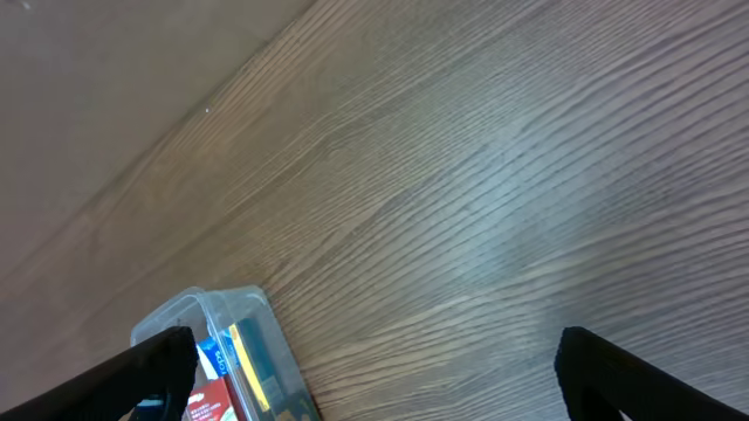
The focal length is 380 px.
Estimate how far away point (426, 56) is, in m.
0.388
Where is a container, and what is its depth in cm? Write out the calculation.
Location: (227, 313)
Edges: (170, 299), (309, 395)
Size in pixels = √((309 - 170)² + (395 - 299)²) = 169 px
Actual size ≈ 19.2 cm
Distance = focal length · actual size / size in pixels = 380 · 19.2 / 169 = 43.2 cm
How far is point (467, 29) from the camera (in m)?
0.370
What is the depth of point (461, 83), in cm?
37.2
